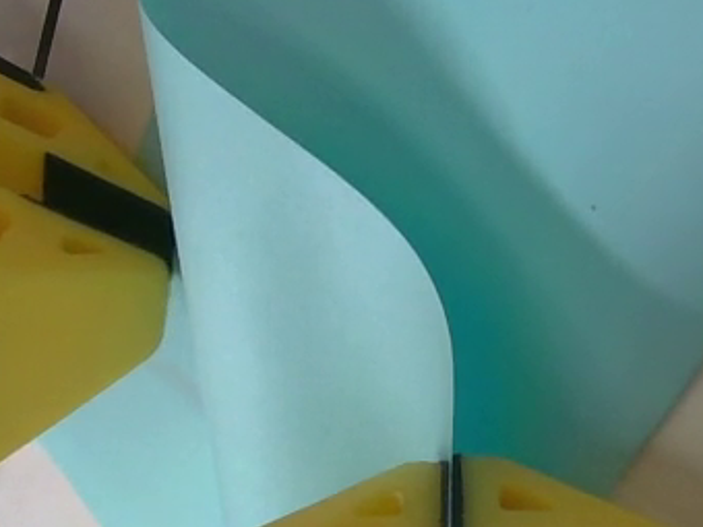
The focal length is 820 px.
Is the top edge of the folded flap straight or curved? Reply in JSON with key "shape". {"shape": "curved"}
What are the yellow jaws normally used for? They are used for gripping and holding objects.
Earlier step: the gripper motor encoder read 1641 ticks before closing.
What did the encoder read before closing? 1641 ticks
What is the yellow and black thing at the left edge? a gripper finger
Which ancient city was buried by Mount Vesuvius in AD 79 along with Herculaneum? Pompeii
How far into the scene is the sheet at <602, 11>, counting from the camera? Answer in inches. 4 inches.
